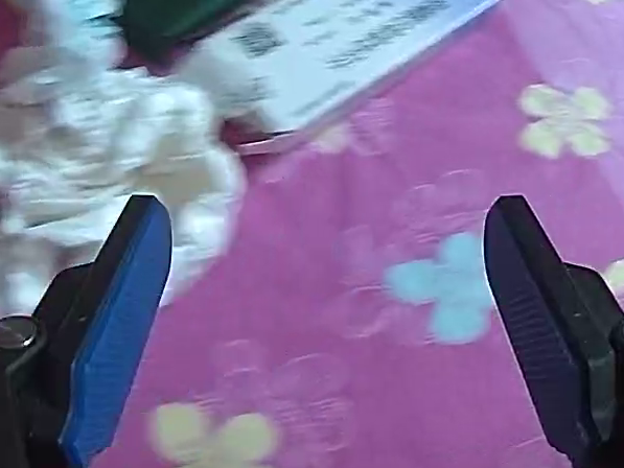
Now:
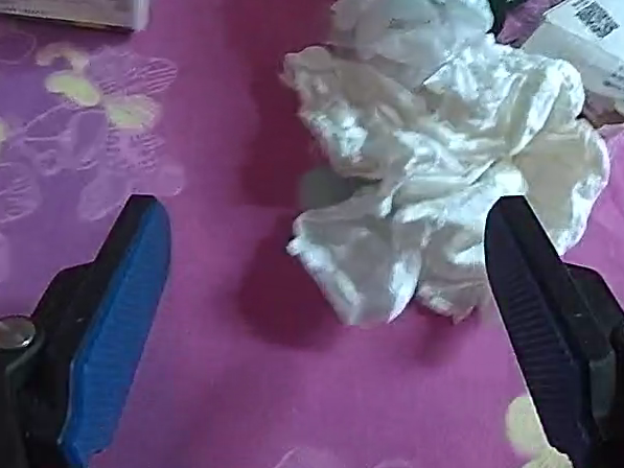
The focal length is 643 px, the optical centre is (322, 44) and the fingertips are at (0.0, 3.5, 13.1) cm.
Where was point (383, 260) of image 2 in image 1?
[11, 272]
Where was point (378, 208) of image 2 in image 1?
[9, 228]
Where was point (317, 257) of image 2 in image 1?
out of view
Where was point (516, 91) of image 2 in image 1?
[118, 119]
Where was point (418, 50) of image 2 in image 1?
[45, 91]
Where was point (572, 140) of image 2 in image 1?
[195, 160]
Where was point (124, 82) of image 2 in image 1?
out of view
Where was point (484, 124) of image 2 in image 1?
[90, 150]
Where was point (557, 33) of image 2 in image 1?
[206, 59]
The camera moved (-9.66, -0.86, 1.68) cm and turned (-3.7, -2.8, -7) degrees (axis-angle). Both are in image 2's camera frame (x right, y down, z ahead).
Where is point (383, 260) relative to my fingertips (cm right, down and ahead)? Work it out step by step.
In image 1: (11, 272)
Lens distortion: too large to triangulate
Depth ≈ 14.0 cm
Right of the camera ≈ 1.4 cm
Down from the camera ≈ 4.9 cm
From the fingertips = (right, down, depth) - fingertips = (1.4, 4.9, 14.0) - (0.0, 3.5, 13.1) = (1.4, 1.4, 0.9) cm
Between the fingers? maybe
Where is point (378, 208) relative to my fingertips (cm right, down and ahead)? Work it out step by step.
In image 1: (9, 228)
Lens distortion: too large to triangulate
Depth ≈ 14.4 cm
Right of the camera = (x - centre x) · depth / focal length = (378 - 322) · 14.4 / 643 = 1.3 cm
Down from the camera = (y - centre y) · depth / focal length = (208 - 44) · 14.4 / 643 = 3.7 cm
From the fingertips = (right, down, depth) - fingertips = (1.3, 3.7, 14.4) - (0.0, 3.5, 13.1) = (1.3, 0.2, 1.3) cm
Between the fingers? maybe
